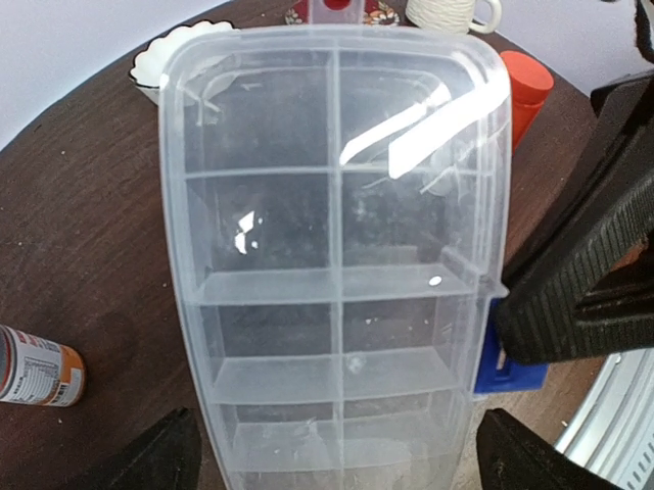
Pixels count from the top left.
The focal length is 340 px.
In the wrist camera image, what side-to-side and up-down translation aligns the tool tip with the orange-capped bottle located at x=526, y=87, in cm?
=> 14.5 right, 11.6 up
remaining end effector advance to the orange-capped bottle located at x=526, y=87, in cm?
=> 19.0
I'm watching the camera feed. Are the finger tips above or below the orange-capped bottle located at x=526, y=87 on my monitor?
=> below
